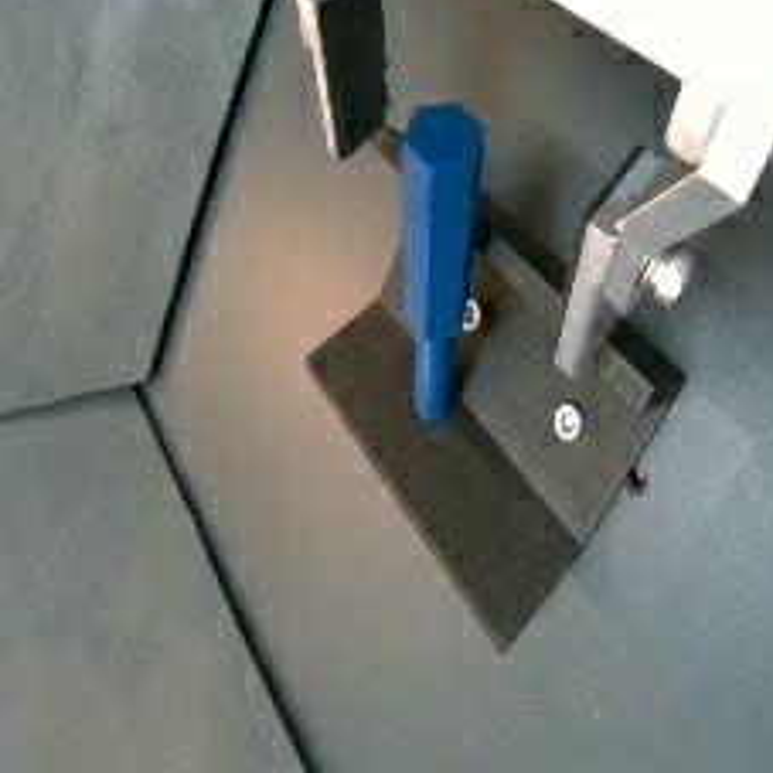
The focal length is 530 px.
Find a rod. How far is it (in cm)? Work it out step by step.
Location: (437, 260)
Edges: (403, 262), (471, 262)
Size in pixels = 471 − 403 = 68 px
Actual size ≈ 2.1 cm
Distance = focal length × actual size / size in pixels = 530 × 2.1 / 68 = 16.4 cm
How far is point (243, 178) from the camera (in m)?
0.32
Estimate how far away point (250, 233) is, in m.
0.31
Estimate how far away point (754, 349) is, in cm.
16.6
